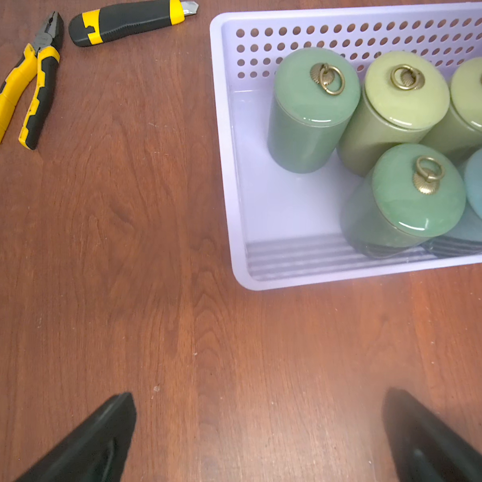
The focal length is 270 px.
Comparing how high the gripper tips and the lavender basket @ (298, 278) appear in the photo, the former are lower.
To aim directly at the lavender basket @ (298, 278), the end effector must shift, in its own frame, down.
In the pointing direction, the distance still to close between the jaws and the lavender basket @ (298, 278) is 11.1 centimeters.
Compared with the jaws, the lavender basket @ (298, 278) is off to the right.
